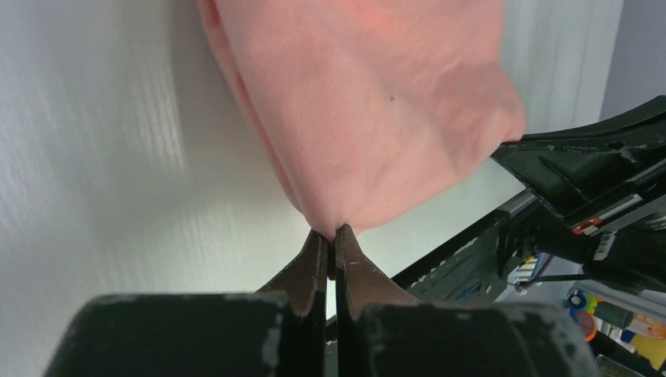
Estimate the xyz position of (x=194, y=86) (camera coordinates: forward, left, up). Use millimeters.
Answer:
(147, 59, 43)

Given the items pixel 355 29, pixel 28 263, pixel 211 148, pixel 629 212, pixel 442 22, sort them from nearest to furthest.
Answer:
pixel 28 263
pixel 211 148
pixel 355 29
pixel 442 22
pixel 629 212

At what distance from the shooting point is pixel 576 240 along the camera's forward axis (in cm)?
40.0

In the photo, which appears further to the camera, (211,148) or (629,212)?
(629,212)

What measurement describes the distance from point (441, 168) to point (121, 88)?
15.9 centimetres

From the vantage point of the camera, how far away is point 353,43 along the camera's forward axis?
182 millimetres

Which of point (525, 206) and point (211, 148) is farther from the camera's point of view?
point (525, 206)

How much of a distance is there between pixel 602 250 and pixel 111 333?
0.464 m

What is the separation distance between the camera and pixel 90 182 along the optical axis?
13.1 cm

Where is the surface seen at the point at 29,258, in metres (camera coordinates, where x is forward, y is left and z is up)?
(0.125, 0.109, -0.025)

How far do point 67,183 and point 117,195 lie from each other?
0.017m

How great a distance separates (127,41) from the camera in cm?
12.8

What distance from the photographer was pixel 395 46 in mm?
202

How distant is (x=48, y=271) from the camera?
129 mm

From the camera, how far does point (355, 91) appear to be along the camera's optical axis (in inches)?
5.52

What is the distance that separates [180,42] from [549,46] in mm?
389

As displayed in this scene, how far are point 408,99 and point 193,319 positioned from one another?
0.184 meters

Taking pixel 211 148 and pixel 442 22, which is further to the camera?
pixel 442 22

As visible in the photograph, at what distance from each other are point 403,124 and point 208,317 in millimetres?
151

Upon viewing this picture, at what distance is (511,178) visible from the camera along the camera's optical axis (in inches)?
15.32

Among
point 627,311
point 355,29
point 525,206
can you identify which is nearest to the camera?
point 355,29

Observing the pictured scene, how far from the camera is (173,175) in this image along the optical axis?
0.150 meters

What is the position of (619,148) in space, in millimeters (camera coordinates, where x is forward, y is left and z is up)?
(234, -198, 28)
